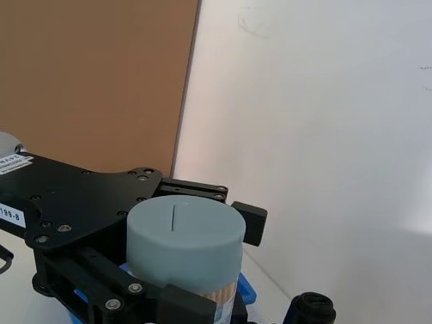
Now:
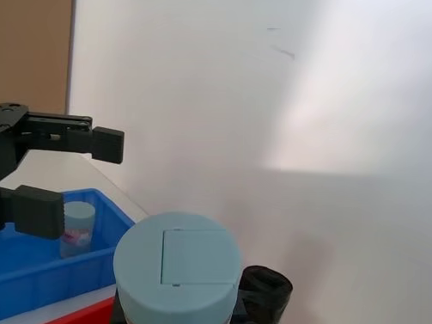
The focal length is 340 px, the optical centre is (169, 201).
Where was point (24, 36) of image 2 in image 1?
[144, 78]
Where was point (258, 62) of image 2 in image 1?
[405, 106]
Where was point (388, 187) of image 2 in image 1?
out of view
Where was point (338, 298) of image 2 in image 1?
out of view
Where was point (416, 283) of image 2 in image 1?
out of view
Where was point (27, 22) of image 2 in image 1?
[148, 66]
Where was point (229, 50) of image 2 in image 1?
[365, 92]
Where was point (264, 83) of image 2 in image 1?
[412, 131]
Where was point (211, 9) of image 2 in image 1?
[345, 48]
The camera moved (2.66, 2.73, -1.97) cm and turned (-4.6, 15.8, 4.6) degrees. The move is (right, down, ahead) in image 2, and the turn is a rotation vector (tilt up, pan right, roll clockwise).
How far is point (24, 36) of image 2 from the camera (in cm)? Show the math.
In image 1: (144, 78)
Lens distortion: small
Corrected for the turn = (144, 78) rotated by (4.6, -15.8, -4.6) degrees = (30, 43)
Disparity in y = 43 - 36 = 7 px, too small to triangulate
Depth: about 75.4 cm
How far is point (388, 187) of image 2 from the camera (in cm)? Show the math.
In image 1: out of view, so can't triangulate
Depth: about 36.0 cm
